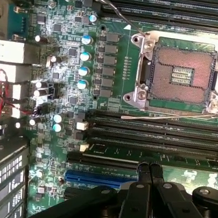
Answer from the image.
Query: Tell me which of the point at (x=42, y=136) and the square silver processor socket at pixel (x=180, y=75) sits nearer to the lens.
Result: square silver processor socket at pixel (x=180, y=75)
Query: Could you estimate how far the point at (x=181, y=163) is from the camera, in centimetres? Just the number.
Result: 18.7
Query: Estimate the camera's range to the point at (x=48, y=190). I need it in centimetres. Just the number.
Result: 23.7
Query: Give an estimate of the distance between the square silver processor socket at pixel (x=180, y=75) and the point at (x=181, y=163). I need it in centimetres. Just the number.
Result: 8.1
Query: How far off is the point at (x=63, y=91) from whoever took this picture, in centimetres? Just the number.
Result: 21.5
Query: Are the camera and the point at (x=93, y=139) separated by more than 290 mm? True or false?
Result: false
